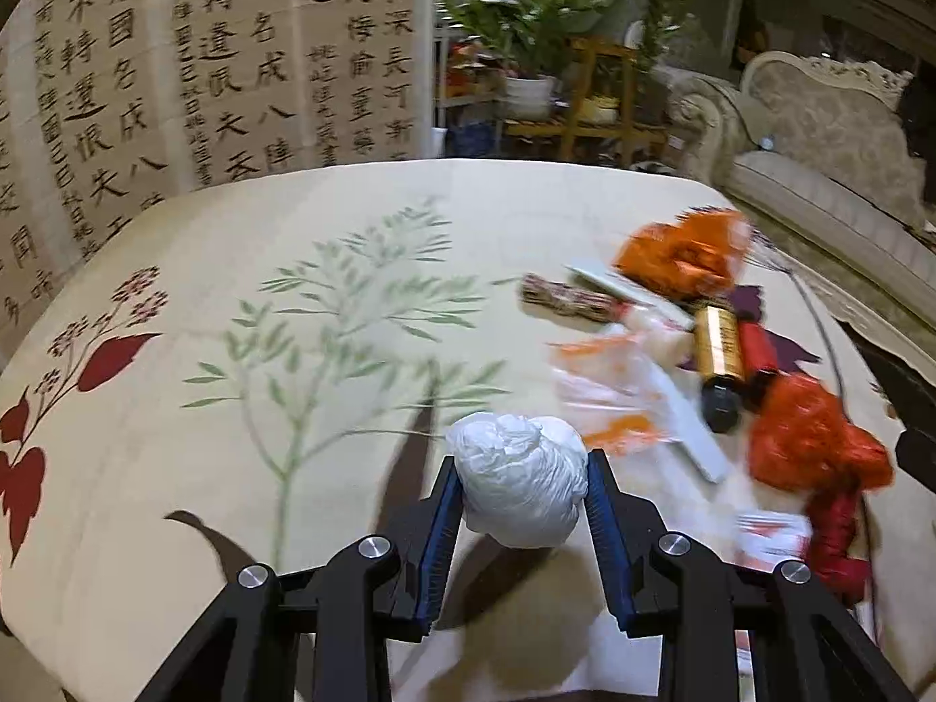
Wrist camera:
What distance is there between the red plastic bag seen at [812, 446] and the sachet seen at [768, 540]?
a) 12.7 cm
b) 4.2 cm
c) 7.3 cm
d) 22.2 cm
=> b
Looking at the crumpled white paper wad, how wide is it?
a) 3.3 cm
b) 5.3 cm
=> a
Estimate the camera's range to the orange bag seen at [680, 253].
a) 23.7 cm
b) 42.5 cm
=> a
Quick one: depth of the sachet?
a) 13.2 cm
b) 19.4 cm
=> a
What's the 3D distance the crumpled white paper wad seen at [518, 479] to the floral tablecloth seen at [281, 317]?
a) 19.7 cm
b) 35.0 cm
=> a
